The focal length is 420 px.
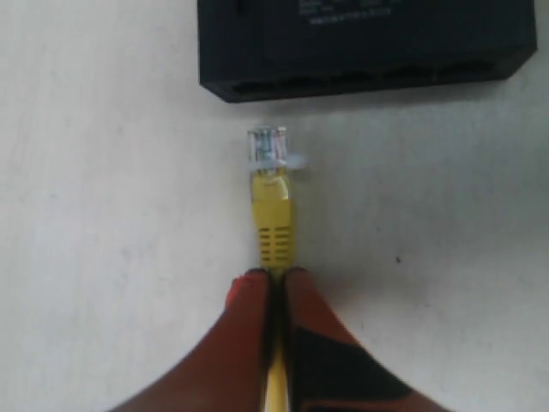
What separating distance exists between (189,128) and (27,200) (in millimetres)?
65

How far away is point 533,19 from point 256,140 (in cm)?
6.9

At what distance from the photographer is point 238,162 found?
0.132 meters

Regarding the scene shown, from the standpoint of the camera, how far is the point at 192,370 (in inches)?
2.74

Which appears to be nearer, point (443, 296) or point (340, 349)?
point (340, 349)

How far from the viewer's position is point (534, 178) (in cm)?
11.3

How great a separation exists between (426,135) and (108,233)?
10.5 cm

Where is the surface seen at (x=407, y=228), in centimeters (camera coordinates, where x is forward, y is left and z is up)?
(11.9, -3.8, -1.2)

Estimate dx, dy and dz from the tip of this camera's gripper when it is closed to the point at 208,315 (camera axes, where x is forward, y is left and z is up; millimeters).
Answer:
(12, 22, -8)

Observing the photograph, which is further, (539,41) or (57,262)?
(57,262)

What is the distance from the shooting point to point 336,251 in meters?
0.124

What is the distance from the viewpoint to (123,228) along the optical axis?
14.1 cm

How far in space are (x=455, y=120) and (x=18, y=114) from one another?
0.146m

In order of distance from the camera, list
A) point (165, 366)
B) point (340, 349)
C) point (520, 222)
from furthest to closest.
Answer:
point (165, 366)
point (520, 222)
point (340, 349)

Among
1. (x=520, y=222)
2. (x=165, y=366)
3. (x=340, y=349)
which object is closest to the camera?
(x=340, y=349)

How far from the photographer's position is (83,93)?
14.7cm

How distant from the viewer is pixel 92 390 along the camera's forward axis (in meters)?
0.140

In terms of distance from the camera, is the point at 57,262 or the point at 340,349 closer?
the point at 340,349

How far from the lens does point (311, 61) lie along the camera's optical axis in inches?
4.09

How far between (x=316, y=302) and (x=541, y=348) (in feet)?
0.209

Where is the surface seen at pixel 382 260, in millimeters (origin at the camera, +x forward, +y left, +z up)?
(121, -31, -21)

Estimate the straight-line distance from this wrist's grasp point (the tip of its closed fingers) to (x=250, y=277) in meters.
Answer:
0.017

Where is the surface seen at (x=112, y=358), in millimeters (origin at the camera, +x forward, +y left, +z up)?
(139, 52, -56)

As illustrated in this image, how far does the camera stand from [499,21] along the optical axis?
0.308 ft

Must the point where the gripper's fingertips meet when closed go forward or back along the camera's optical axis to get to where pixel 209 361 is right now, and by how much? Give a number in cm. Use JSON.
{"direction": "back", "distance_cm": 4.7}

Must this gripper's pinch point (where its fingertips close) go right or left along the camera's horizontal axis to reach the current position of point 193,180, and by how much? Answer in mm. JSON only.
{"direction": "left", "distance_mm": 27}
